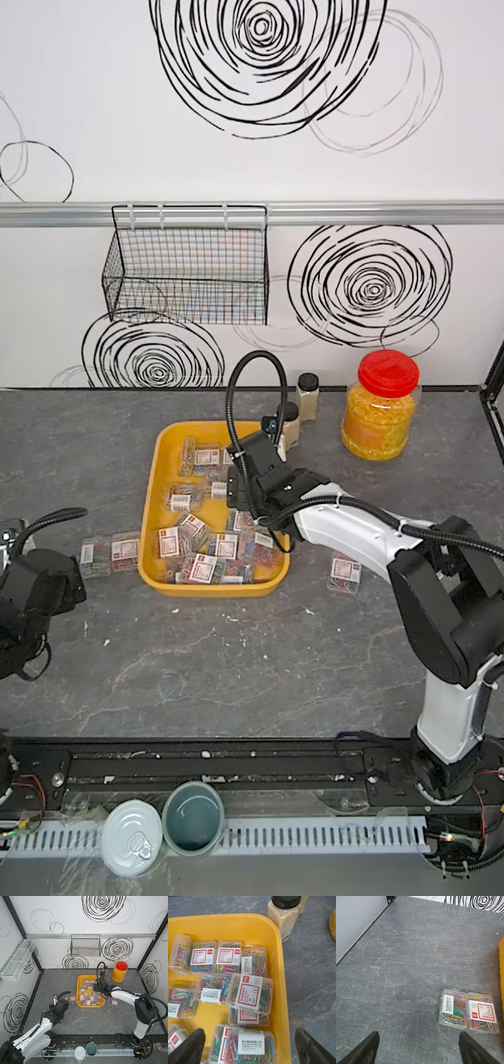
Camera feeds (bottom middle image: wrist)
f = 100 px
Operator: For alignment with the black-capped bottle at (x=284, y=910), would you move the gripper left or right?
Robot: Right for the black-capped bottle at (x=284, y=910).
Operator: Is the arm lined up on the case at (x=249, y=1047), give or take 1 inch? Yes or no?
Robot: no
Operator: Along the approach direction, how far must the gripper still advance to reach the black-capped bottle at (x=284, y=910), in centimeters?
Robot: 11.8 centimeters more.
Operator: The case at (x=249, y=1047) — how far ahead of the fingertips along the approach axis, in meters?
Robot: 0.021 meters along the approach axis.
